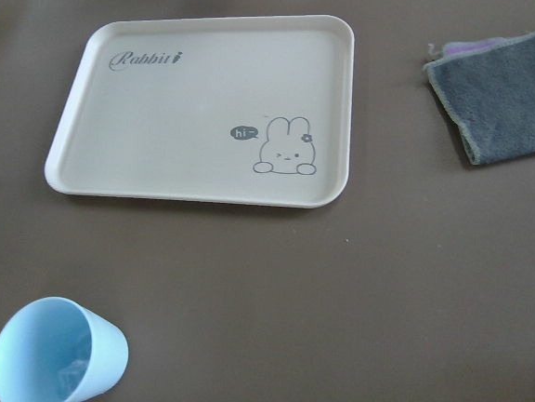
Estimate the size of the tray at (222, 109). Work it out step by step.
True span: about 28.8 cm
Edges: (67, 101), (350, 113)
Span in the image = sqrt((350 - 67)^2 + (113 - 101)^2) = 283 px
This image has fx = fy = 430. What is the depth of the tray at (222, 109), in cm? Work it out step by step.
Depth = focal length * true span / span in the image = 430 * 28.8 / 283 = 43.8 cm
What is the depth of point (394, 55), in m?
0.42
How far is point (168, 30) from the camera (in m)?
0.47
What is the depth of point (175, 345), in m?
0.34
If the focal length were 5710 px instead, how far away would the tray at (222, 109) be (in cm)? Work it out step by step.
Depth = focal length * true span / span in the image = 5710 * 28.8 / 283 = 581.1 cm
